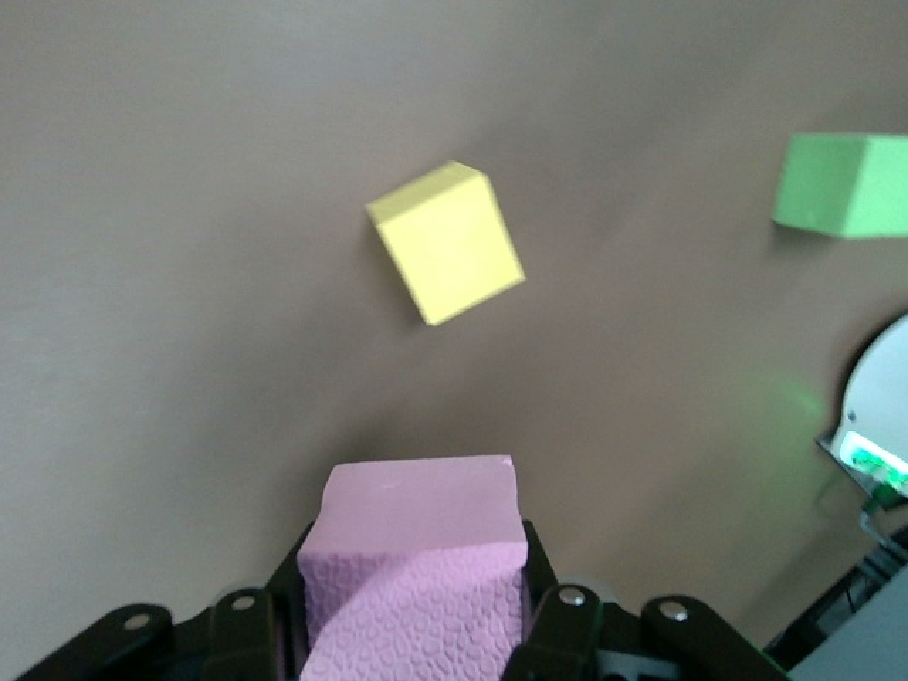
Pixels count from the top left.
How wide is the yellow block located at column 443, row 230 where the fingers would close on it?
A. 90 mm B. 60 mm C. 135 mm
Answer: B. 60 mm
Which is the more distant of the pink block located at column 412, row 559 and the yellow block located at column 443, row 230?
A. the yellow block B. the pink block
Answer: A. the yellow block
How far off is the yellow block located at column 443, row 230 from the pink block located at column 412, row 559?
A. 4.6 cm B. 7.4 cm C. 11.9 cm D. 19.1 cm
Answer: D. 19.1 cm
